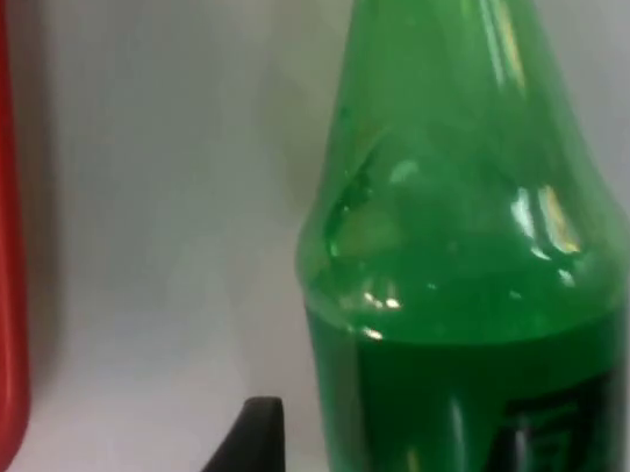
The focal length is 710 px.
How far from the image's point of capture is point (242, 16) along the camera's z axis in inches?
5.96

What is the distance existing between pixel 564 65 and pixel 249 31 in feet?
0.233

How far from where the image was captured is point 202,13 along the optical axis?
150 millimetres

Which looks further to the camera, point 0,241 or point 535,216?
point 535,216

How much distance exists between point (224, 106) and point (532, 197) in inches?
2.84

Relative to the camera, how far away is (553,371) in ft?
0.531

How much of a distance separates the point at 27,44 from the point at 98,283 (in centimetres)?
5.2

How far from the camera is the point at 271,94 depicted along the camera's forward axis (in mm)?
156

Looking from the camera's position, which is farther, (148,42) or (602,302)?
(602,302)

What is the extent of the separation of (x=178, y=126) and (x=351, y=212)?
43mm

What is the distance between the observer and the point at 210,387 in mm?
168

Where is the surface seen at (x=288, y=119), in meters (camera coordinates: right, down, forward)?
(-0.006, -0.026, 0.157)

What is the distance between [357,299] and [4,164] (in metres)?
0.079

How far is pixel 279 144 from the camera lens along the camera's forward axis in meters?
0.158

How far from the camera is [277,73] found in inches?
6.10

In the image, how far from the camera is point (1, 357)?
0.481 ft

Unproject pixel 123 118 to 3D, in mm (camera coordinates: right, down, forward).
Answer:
(-41, -25, 152)

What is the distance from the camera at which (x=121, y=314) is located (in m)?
0.161

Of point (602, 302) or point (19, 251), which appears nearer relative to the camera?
point (19, 251)

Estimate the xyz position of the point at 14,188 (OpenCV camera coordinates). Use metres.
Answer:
(-0.060, -0.009, 0.143)

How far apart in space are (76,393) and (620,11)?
0.150 metres
